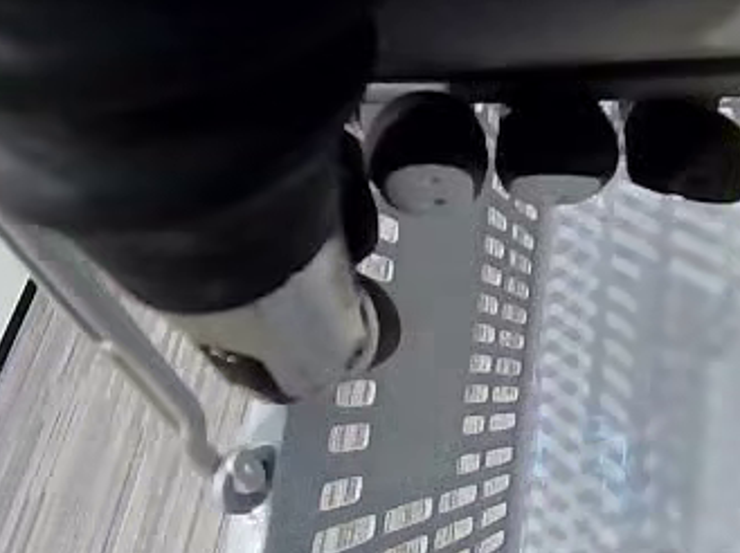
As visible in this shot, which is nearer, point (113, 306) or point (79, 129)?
point (79, 129)

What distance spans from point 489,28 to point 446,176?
23 millimetres

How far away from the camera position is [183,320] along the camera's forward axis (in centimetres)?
8.4

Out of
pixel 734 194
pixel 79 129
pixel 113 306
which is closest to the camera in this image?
pixel 79 129

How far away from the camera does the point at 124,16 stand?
0.048 meters

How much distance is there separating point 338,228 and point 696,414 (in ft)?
0.890

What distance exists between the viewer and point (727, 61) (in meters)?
0.080

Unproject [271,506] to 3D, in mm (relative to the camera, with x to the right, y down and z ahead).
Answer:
(-25, 59, 183)

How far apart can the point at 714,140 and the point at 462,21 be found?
0.131 ft

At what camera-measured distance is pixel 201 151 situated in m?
0.060

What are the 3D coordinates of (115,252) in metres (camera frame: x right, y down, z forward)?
(-0.026, -0.003, 0.071)

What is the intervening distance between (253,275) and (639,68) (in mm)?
55

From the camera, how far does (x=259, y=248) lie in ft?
0.238

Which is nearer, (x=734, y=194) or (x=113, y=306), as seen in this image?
(x=734, y=194)

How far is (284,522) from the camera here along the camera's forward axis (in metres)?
0.187

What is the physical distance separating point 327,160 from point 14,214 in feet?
0.098

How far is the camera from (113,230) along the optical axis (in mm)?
66

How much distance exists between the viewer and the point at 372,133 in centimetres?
10.3

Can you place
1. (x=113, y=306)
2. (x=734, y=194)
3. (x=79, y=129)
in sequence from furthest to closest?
(x=113, y=306) → (x=734, y=194) → (x=79, y=129)

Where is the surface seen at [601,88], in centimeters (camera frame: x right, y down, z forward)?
(3.2, -2.6, 9.0)

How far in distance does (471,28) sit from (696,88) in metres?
0.031

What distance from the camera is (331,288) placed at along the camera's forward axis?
0.289ft
